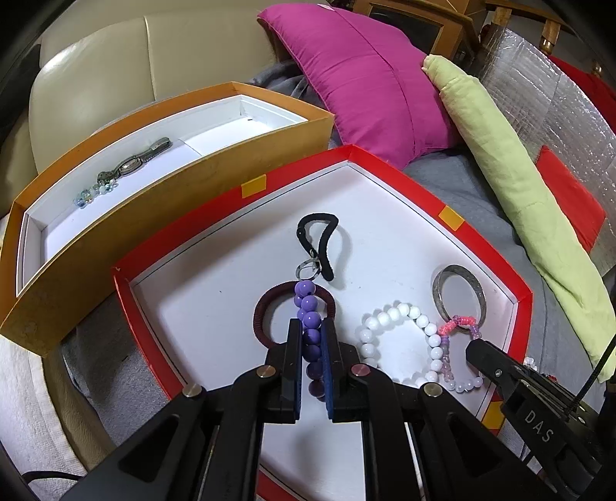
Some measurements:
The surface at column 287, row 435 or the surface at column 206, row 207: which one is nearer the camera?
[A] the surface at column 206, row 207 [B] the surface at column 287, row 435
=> [B]
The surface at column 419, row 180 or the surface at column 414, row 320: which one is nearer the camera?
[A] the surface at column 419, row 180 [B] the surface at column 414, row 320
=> [B]
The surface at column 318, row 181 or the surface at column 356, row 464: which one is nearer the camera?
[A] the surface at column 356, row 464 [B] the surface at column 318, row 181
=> [A]
